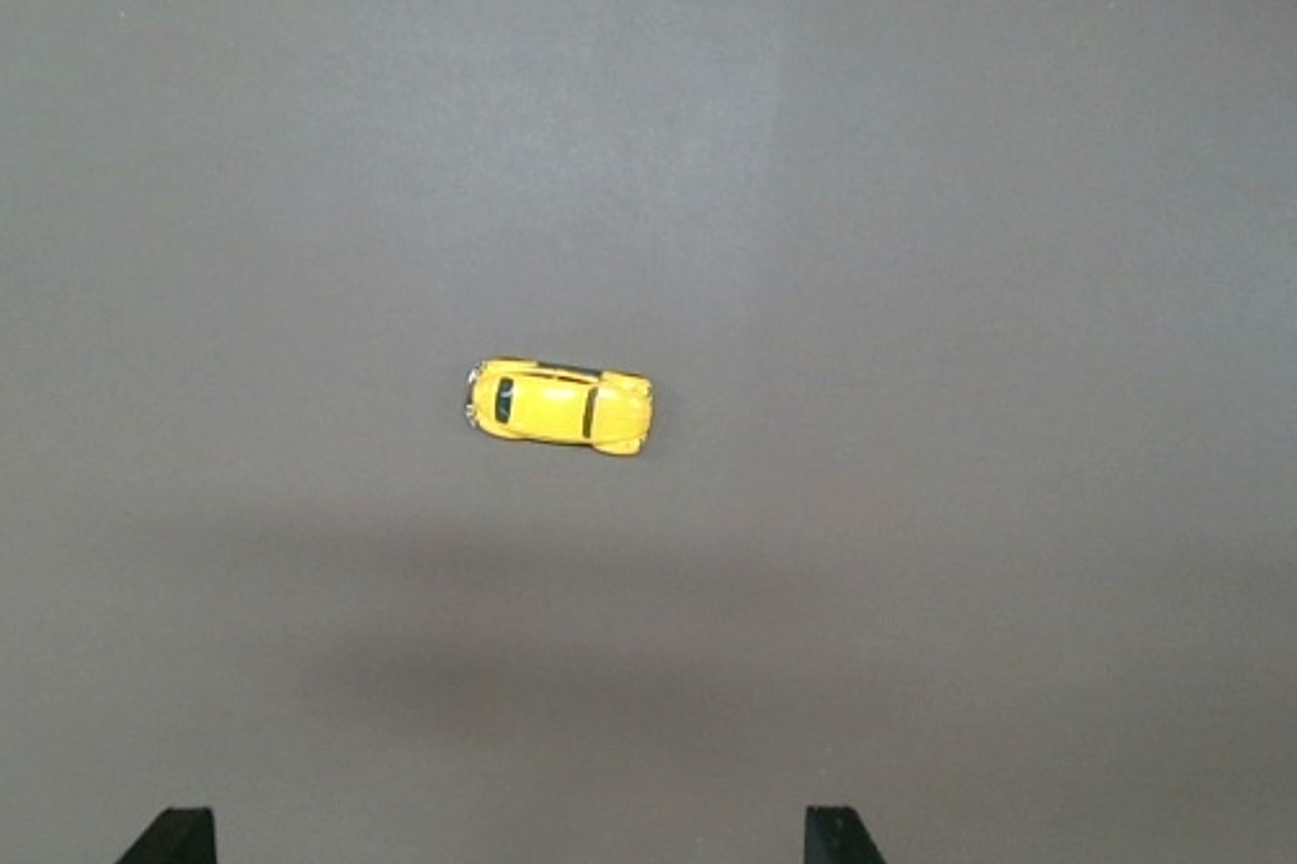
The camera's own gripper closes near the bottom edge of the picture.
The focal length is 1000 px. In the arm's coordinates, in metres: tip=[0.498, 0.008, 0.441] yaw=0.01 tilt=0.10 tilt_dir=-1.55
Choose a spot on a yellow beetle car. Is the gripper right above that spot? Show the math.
Yellow beetle car: pixel (558, 408)
Going straight down, the gripper lands at: (556, 425)
Error right in the image ≈ 0.001 m
Error up in the image ≈ 0.009 m
Image right, in the arm's axes = (cos(yaw), sin(yaw)) = (cos(0.01), sin(0.01)) = (1.000, 0.010)
Image up, in the arm's axes = (-sin(yaw), cos(yaw)) = (-0.010, 1.000)
Move = error right × image right + error up × image up = 0.001 × (1.000, 0.010) + 0.009 × (-0.010, 1.000) = (0.001, 0.009) m
New position = tip + move = (0.498, 0.008) + (0.001, 0.009) = (0.499, 0.017) m
Distance to move = √(0.001² + 0.009²) = 0.009 m
Lined up (within 0.02 m)? 0.009 < 0.02, so yes
